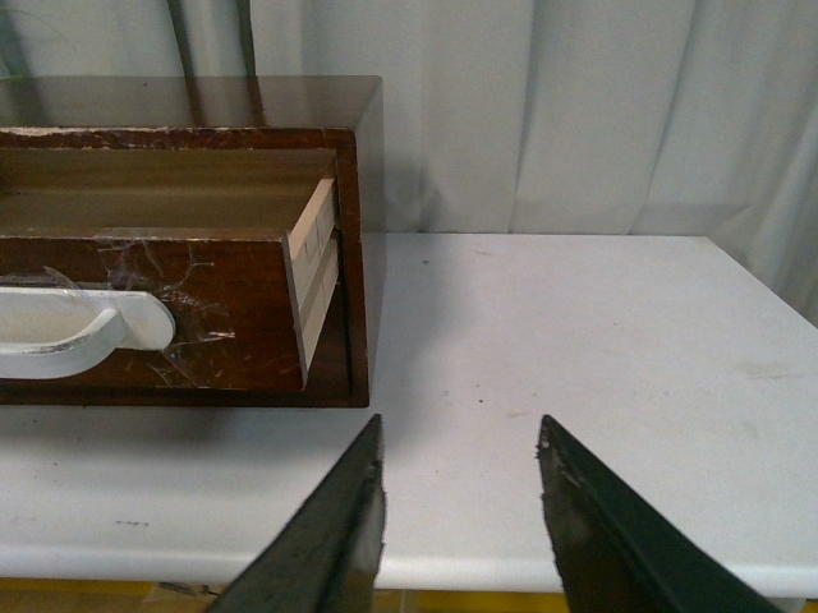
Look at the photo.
The side-to-side move that centers the gripper on the drawer at (x=237, y=280) is 3.0 inches to the left.
From the lens, the drawer at (x=237, y=280) is about 8.0 inches away.
